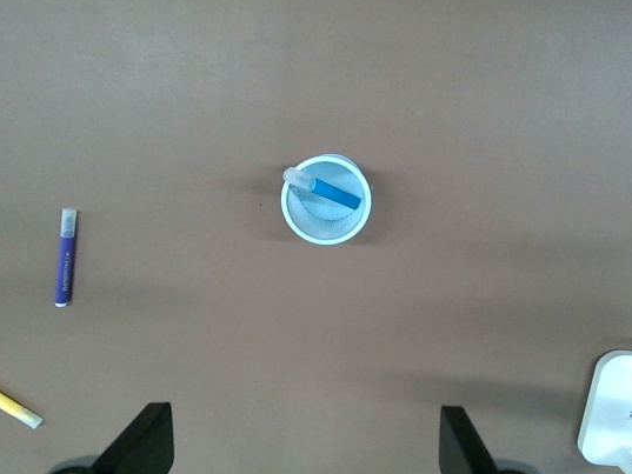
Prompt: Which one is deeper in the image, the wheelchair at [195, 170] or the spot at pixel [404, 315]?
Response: Can't see any wheelchair.

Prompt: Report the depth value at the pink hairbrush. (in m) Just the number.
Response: Pink hairbrush not found.

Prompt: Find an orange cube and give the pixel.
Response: Not in this picture.

Prompt: What's the depth to the spot at pixel [387, 72], in m? Just the number.
Response: 0.52

Prompt: Does this frame include the cup? Return a boolean.
Response: True

